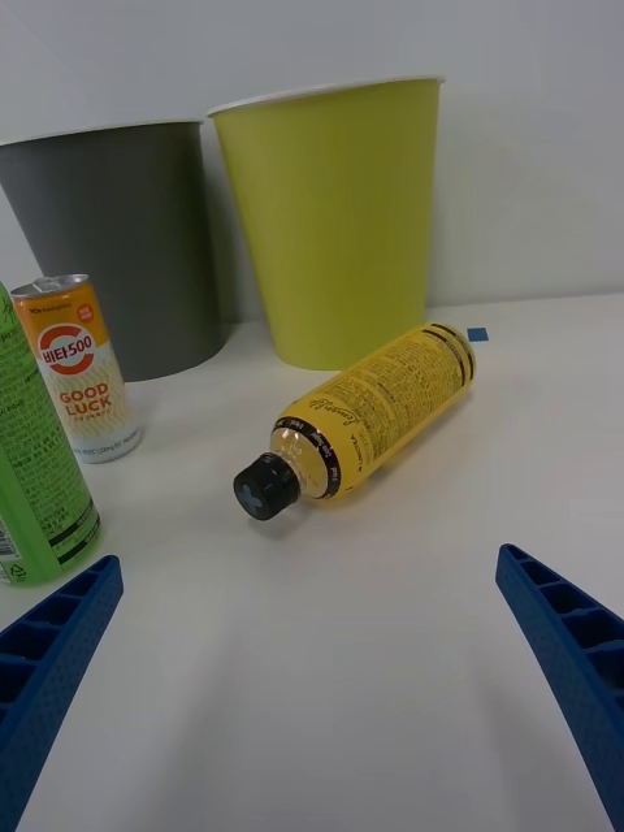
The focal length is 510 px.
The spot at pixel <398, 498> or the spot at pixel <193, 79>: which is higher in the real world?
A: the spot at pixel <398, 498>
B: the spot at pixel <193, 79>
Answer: B
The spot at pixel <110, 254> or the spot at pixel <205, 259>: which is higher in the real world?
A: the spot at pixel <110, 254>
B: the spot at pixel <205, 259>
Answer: A
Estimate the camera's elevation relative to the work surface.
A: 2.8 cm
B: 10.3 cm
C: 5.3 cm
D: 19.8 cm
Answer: D
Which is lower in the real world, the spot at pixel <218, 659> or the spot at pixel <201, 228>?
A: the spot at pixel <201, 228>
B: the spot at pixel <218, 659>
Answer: B
